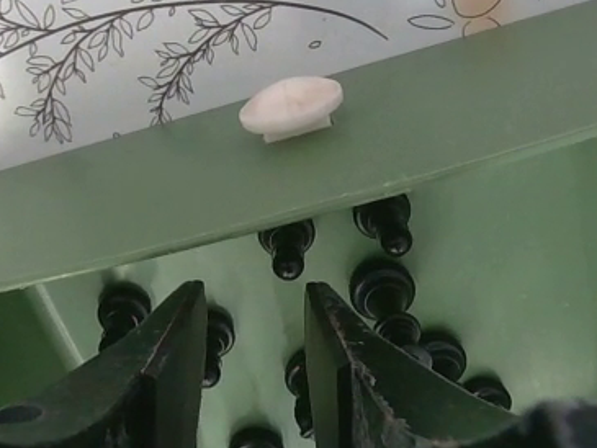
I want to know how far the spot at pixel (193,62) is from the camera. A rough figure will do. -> 6in.
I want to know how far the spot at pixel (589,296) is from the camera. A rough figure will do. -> 8in.
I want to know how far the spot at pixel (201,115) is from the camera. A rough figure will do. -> 6in.
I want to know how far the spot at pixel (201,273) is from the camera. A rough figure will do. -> 7in.
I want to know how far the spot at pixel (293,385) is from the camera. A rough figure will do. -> 8in.
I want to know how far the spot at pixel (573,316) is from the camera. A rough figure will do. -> 8in.
